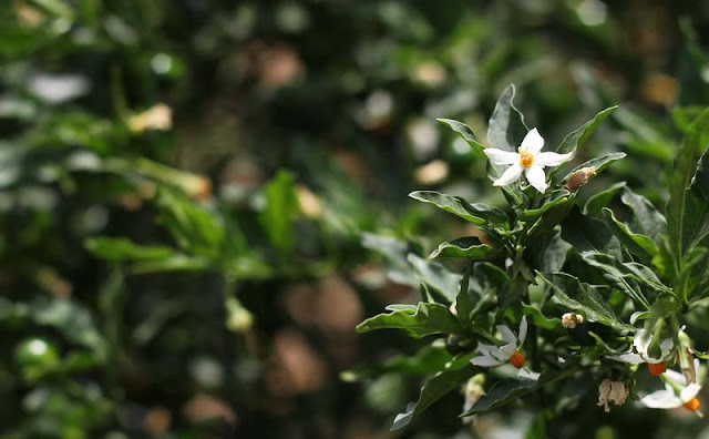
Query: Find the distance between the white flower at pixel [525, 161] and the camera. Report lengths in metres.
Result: 0.26 m
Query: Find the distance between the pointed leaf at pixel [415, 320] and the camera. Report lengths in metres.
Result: 0.26 m
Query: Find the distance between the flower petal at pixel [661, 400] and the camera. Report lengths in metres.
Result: 0.26 m
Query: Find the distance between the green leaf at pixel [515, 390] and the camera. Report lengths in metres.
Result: 0.25 m
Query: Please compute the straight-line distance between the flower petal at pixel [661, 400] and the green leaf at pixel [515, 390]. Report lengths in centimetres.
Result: 3 cm
